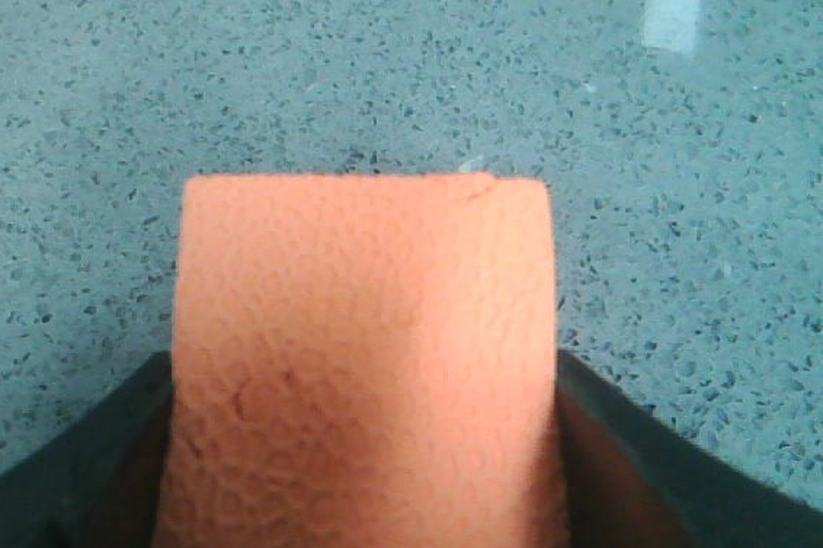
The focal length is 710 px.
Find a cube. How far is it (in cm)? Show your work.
Position in the image: (365, 369)
Endpoints: (173, 378), (554, 378)
Apparent size = 554 - 173 = 381 px
Physical size: about 5.5 cm
Distance = focal length * physical size / apparent size = 710 * 5.5 / 381 = 10.2 cm
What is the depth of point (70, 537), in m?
0.07
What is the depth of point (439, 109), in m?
0.19
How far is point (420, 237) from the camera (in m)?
0.11
